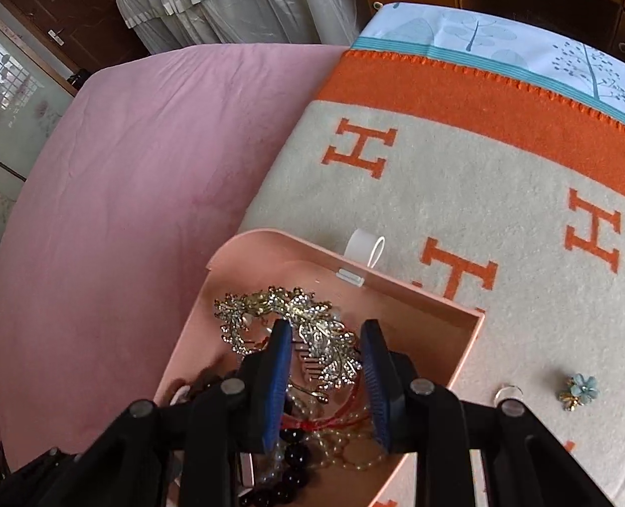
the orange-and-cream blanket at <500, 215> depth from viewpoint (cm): 15.7
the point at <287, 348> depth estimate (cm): 10.2
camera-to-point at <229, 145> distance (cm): 44.6
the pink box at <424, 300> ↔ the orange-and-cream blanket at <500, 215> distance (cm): 8.4
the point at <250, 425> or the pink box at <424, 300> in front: point at <250, 425>
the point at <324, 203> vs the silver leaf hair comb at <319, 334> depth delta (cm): 7.8
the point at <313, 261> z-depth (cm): 16.0
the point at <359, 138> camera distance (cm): 20.9
